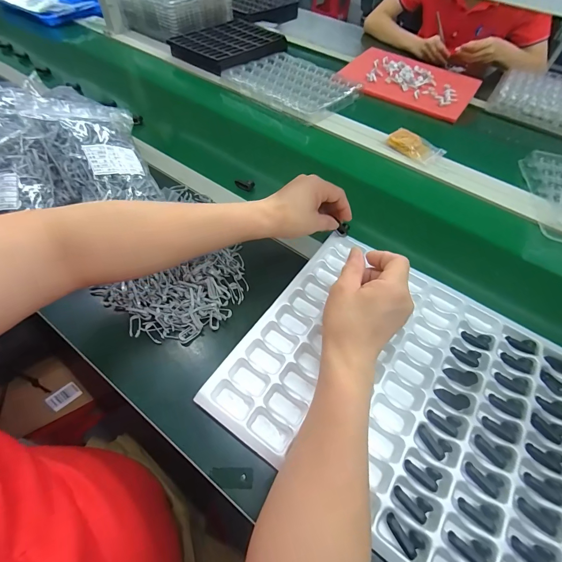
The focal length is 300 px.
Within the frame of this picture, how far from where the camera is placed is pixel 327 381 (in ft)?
0.912

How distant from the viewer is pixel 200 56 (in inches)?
31.58

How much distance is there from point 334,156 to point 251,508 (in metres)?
0.699

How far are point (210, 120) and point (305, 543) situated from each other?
118.4 centimetres

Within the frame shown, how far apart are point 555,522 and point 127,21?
4.609 ft

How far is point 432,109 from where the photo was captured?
2.479ft

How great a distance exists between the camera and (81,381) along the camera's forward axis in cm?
56.5

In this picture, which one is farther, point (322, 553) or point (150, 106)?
point (150, 106)

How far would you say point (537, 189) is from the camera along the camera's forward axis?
0.597 m

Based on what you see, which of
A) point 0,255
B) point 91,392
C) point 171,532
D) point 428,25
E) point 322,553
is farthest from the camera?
point 428,25

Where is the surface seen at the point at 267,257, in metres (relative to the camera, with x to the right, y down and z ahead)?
(-0.026, -0.046, 0.596)

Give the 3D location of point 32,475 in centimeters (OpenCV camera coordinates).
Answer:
(-21.0, 16.4, 25.6)

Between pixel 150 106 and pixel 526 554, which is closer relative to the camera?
pixel 526 554

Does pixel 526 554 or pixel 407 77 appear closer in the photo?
pixel 526 554

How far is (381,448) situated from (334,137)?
2.022 ft

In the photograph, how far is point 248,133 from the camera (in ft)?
3.573

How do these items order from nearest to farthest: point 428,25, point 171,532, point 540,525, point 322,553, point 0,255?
point 322,553, point 0,255, point 540,525, point 171,532, point 428,25

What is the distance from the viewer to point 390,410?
1.141 ft

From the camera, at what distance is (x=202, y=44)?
851mm

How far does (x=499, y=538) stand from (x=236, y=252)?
43.3 centimetres

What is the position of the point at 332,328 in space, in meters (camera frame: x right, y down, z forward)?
(0.049, 0.045, 0.287)

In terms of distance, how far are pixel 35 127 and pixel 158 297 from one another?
0.291 m

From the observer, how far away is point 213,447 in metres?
0.327
